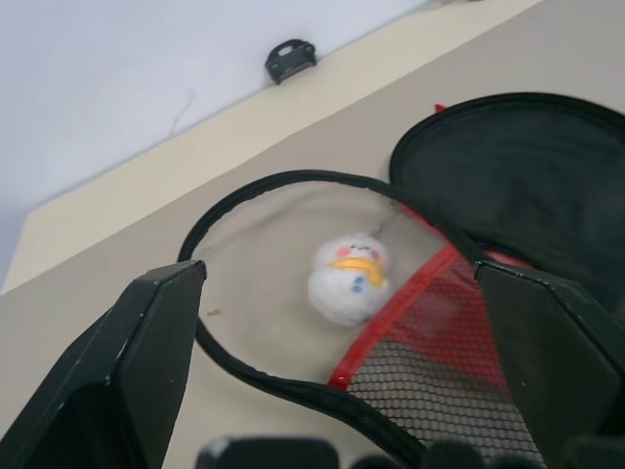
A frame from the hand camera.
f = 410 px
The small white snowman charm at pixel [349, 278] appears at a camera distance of 253 millimetres.
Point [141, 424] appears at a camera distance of 63 millimetres.
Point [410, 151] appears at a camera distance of 353 millimetres.
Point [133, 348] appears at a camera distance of 62 millimetres.
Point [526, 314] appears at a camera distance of 80 millimetres.
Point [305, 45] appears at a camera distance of 631 millimetres.
